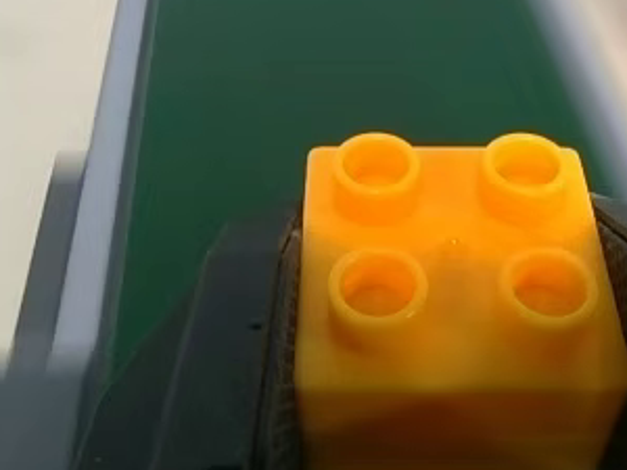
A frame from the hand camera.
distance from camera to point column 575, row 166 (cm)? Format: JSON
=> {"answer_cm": 9.5}
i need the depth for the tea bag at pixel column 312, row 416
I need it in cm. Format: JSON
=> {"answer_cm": null}
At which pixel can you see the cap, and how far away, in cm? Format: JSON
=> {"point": null, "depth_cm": null}
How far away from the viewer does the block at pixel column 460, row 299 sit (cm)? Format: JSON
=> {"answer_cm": 8.4}
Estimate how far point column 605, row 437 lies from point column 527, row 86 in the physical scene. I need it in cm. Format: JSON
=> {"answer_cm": 8.2}
